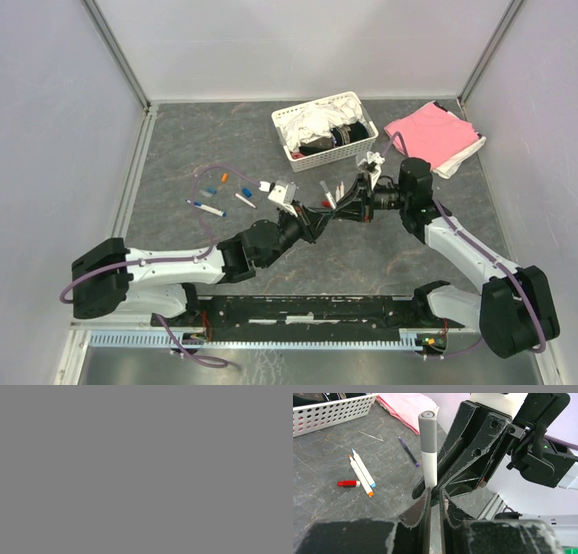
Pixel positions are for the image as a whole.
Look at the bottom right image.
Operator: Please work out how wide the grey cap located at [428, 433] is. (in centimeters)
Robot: 1.2 centimetres wide.
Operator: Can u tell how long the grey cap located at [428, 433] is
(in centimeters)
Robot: It's 3.2 centimetres long.
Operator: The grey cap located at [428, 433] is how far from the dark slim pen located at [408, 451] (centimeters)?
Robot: 37.6 centimetres or so.
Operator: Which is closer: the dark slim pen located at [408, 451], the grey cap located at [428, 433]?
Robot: The grey cap is closer.
